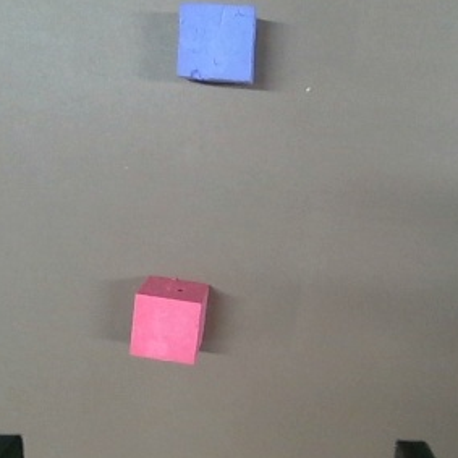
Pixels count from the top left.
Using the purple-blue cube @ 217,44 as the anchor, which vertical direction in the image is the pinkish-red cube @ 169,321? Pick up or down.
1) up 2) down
2
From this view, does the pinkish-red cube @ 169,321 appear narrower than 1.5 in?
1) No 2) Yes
1
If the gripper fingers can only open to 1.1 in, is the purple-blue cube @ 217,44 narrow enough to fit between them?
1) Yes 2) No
2
